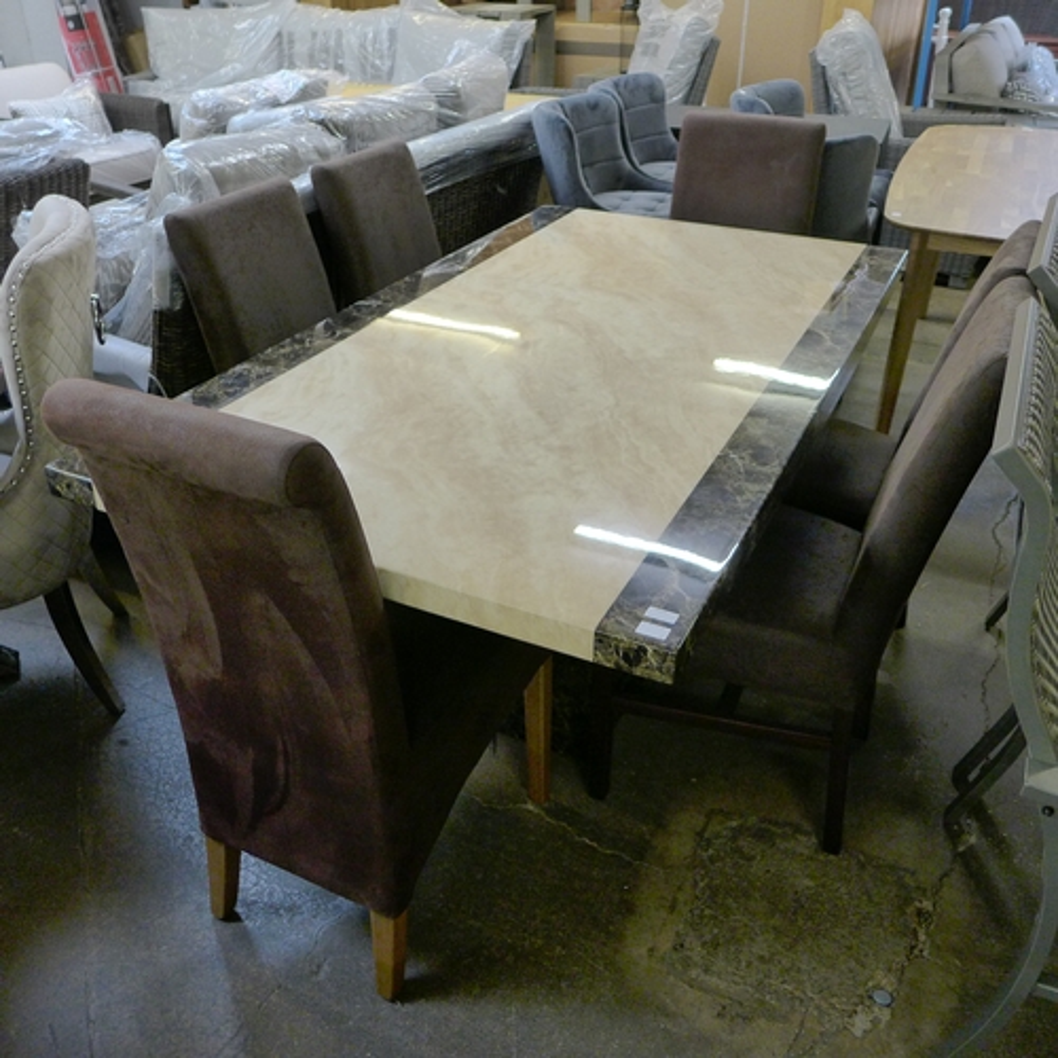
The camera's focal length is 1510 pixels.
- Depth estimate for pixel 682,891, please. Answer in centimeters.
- 290.7 cm
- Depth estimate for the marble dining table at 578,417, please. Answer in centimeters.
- 278.7 cm
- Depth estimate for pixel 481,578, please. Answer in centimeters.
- 235.9 cm
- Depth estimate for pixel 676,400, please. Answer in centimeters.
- 285.1 cm
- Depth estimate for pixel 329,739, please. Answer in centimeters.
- 242.0 cm
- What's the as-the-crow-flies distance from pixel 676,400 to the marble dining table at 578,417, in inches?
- 7.9 in
